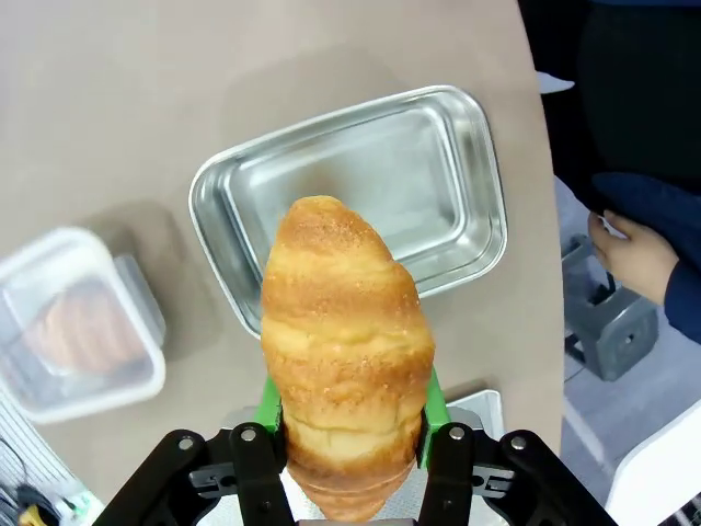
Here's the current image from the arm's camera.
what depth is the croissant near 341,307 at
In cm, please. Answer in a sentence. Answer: Along the camera's viewing axis, the croissant near 341,307 is 10.3 centimetres out.
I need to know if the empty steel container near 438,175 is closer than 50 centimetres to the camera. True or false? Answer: true
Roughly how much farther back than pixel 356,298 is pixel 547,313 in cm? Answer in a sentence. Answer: Behind pixel 356,298, at a greater camera distance, sits pixel 547,313, by 24.1 centimetres.
